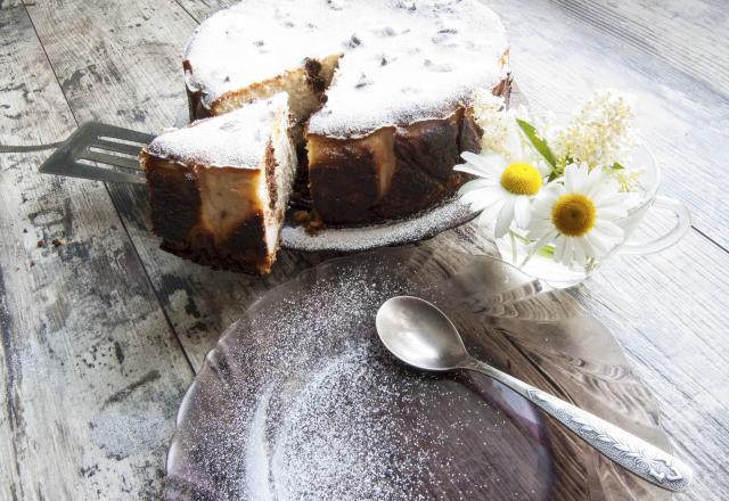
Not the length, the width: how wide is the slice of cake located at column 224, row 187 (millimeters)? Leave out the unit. 72
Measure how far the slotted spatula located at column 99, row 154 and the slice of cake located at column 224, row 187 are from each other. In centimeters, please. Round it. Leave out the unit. 10
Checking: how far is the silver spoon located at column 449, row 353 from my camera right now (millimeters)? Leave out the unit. 419
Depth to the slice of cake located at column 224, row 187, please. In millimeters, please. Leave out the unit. 453
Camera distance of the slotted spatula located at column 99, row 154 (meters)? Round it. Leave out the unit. 0.51
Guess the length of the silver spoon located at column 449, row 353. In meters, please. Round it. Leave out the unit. 0.15
